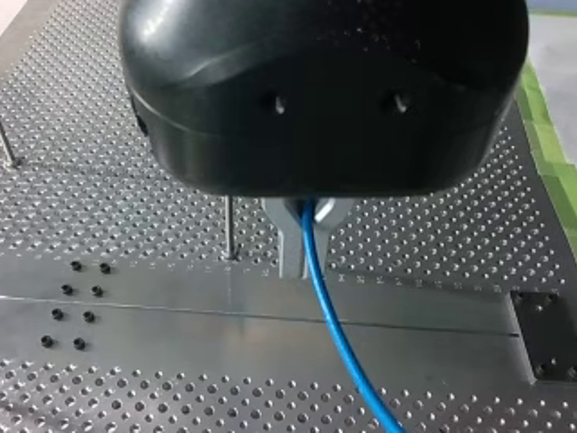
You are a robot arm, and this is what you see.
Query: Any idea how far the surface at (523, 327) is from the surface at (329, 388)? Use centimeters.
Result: Approximately 20.5 centimetres
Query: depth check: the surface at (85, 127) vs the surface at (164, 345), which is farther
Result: The surface at (85, 127)
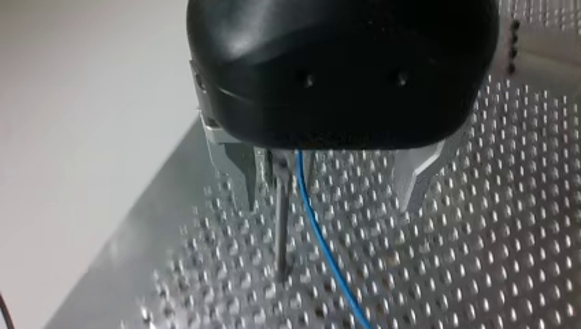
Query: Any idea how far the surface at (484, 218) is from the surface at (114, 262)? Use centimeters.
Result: Approximately 29.9 centimetres
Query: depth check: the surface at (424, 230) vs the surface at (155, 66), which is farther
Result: The surface at (155, 66)
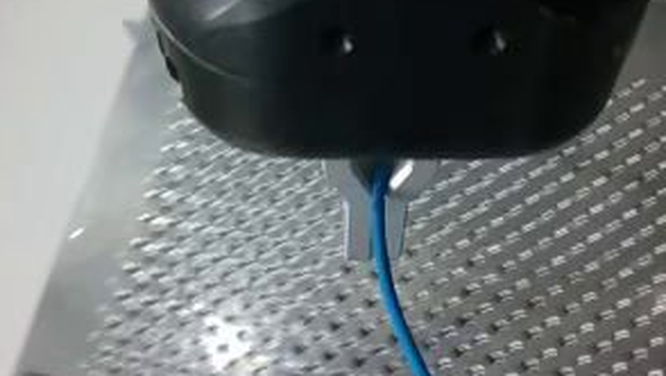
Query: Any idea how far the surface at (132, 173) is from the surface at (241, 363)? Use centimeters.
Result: Approximately 17.0 centimetres
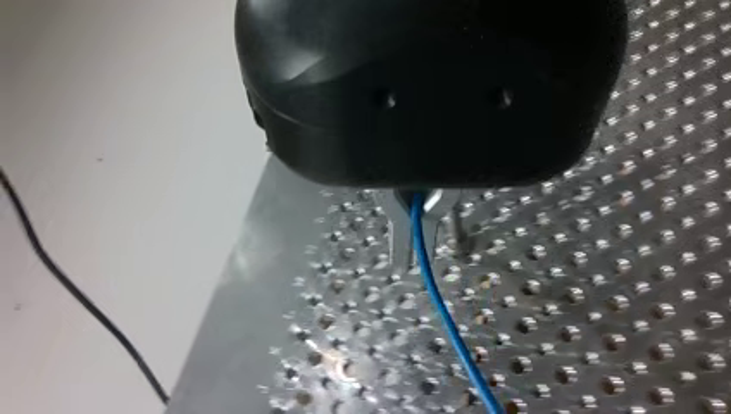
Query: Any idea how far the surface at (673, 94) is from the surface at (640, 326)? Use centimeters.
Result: Approximately 14.3 centimetres
